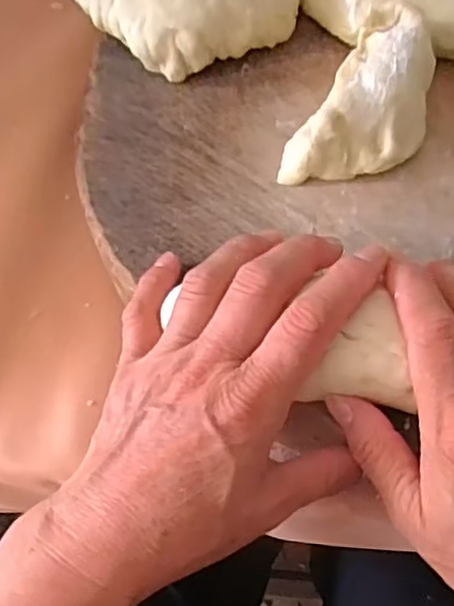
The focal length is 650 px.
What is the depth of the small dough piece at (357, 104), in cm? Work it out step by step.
Opposite edges: (408, 6), (293, 185)
Physical size ~ 9.9 cm
Size in pixels = sqrt((408 - 293)**2 + (185 - 6)**2) = 213 px
Distance = focal length * physical size / size in pixels = 650 * 9.9 / 213 = 30.2 cm
